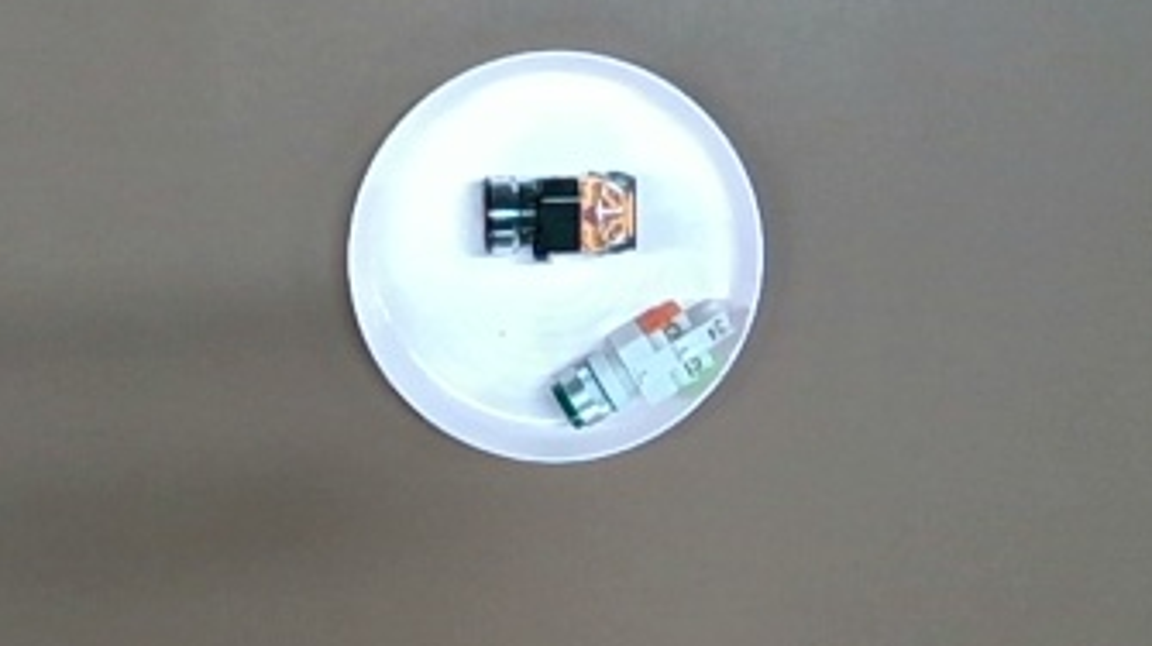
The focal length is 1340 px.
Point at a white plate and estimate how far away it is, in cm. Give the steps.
Location: (469, 328)
Opposite edges: (349, 257), (761, 257)
Size in the image = 761 − 349 = 412 px
Physical size ≈ 18.5 cm
Distance from the camera = focal length × physical size ÷ size in the image = 1340 × 18.5 ÷ 412 = 60.2 cm
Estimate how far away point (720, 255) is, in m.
0.602
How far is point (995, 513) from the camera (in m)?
0.620
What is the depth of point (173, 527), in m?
0.635
